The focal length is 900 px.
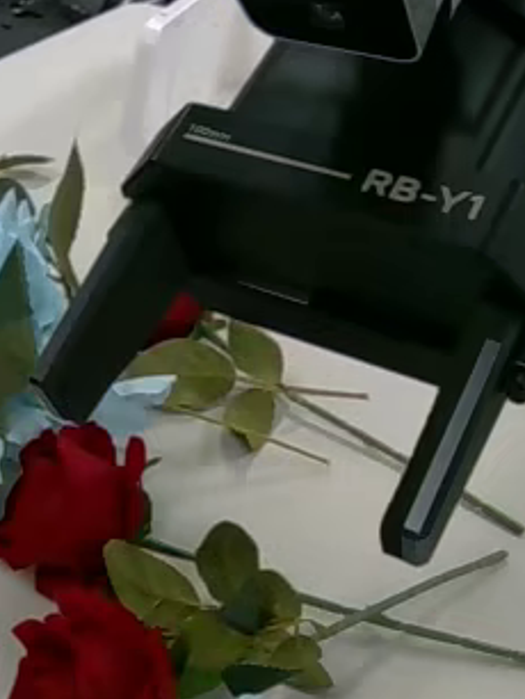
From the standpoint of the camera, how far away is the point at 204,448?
1.805 feet

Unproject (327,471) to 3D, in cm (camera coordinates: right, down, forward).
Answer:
(4.1, 7.8, 56.2)

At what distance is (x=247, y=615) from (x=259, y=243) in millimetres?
219

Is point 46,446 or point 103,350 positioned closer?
point 103,350

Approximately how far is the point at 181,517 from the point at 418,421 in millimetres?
204

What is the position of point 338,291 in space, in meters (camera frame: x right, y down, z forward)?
(0.020, -0.015, 0.240)

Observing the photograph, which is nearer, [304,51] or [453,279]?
[453,279]

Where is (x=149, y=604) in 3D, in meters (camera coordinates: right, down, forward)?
(-0.053, 0.119, 0.408)

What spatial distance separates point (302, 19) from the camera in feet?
0.682

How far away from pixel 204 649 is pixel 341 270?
8.48 inches

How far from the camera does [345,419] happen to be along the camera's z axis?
60.6 cm

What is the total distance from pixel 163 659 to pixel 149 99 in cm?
53.6

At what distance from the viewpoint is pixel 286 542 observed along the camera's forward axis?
1.658ft

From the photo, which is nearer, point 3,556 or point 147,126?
point 3,556

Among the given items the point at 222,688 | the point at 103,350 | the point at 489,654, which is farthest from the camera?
the point at 489,654

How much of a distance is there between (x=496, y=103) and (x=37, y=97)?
723mm

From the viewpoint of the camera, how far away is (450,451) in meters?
0.200

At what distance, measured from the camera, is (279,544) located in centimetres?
50.2

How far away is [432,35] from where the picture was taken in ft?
0.782

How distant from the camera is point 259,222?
23.5 cm

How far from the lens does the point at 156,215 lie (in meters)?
0.246

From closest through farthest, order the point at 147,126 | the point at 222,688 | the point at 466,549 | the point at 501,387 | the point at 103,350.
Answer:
the point at 501,387
the point at 103,350
the point at 222,688
the point at 466,549
the point at 147,126

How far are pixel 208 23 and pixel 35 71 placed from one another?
18.5 cm
